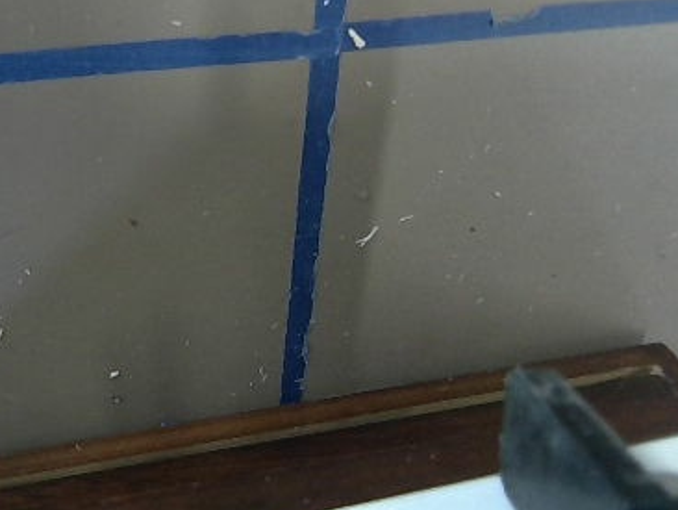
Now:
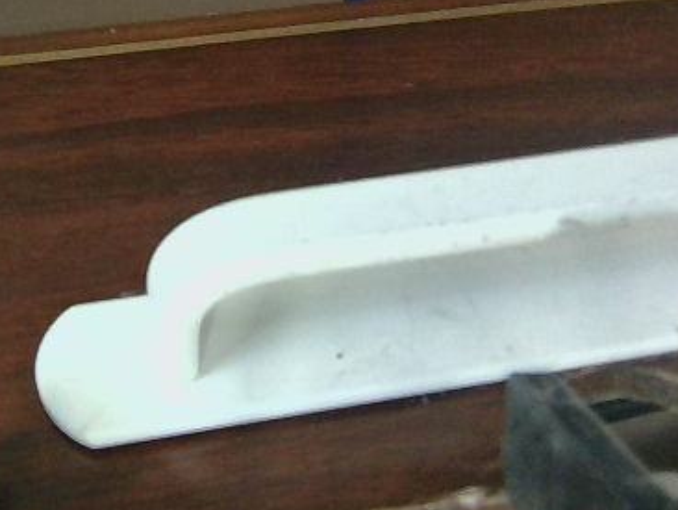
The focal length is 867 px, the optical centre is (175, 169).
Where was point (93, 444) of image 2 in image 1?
out of view
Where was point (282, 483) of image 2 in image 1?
out of view
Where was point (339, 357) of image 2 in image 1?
out of view
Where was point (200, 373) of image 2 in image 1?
out of view
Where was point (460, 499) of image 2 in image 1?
out of view
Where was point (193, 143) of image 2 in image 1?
out of view
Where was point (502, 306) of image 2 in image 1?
out of view
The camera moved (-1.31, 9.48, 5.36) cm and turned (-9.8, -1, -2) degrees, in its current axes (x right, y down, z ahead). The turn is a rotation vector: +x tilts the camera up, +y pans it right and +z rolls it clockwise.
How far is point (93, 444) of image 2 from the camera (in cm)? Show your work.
Same point in image 1: out of view, so can't triangulate
Estimated depth ≈ 16.2 cm
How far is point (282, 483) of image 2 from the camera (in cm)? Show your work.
Same point in image 1: out of view, so can't triangulate
Estimated depth ≈ 15.7 cm
